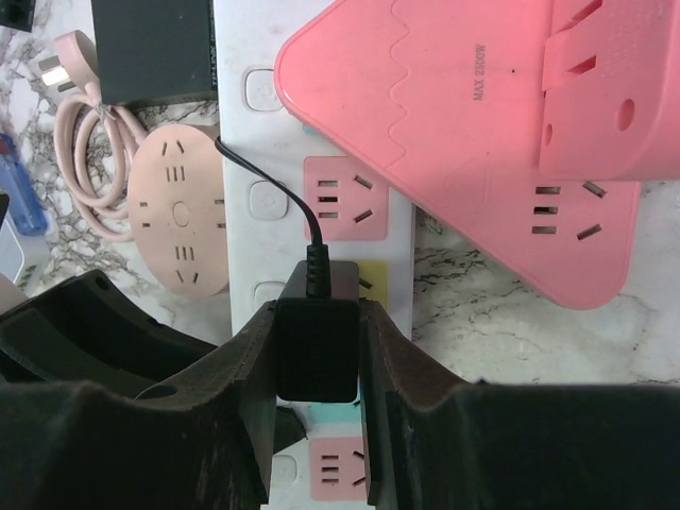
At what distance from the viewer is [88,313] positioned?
19.7 centimetres

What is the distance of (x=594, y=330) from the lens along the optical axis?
16.5 cm

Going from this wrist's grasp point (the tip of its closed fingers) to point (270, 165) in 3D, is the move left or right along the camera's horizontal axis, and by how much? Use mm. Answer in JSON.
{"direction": "left", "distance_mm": 23}

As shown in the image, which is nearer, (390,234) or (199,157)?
(390,234)

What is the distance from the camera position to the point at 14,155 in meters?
0.379

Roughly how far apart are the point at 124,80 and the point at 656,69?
0.869 feet

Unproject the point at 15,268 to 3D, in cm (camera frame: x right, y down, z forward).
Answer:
(-30.2, 0.9, 37.8)

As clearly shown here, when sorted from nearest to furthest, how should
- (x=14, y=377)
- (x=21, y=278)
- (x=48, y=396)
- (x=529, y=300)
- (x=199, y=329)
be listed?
(x=48, y=396) < (x=14, y=377) < (x=529, y=300) < (x=199, y=329) < (x=21, y=278)

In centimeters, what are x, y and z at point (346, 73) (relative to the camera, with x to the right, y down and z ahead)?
(0.1, -5.6, 12.7)

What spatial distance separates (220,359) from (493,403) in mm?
71

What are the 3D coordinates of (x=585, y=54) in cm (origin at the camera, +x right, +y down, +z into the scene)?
(5.9, -4.9, 9.9)

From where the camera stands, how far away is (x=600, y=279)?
0.439ft

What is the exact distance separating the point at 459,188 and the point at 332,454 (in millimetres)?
137

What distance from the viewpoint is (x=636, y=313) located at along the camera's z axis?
0.157 metres

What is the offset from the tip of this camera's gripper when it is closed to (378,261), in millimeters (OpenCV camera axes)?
(20, -18, 21)

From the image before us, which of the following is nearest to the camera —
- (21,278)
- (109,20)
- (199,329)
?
(109,20)

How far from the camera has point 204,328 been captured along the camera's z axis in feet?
0.951

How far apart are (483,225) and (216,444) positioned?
10.0cm

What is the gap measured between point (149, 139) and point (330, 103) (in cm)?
15.4

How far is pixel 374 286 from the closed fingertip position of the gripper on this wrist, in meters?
0.032

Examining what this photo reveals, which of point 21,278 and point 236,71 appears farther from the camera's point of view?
point 21,278

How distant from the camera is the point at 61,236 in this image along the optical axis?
369 mm

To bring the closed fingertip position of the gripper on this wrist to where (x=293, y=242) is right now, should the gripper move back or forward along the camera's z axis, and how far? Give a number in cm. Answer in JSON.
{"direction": "forward", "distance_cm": 2.1}

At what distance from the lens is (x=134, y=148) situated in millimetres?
282

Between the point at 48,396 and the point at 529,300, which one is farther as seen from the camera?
the point at 529,300

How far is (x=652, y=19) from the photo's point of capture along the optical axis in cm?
7.9

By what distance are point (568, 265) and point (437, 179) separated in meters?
0.051
